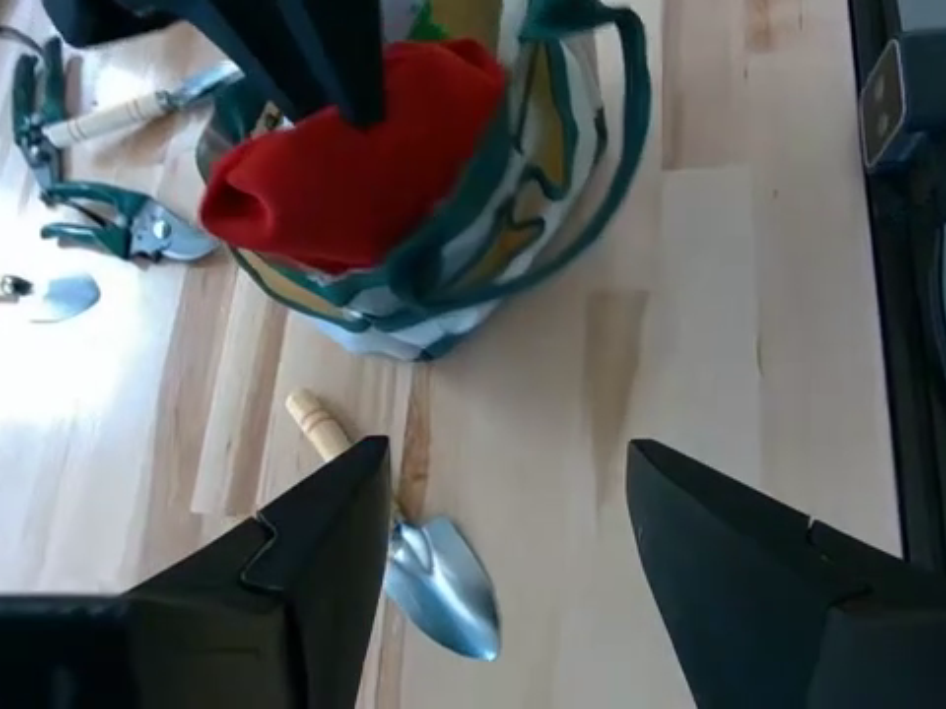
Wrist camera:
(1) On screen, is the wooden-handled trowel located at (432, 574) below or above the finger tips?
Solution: below
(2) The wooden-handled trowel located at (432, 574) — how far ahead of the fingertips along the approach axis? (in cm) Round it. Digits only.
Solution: 16
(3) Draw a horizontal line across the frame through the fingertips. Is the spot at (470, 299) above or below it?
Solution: above
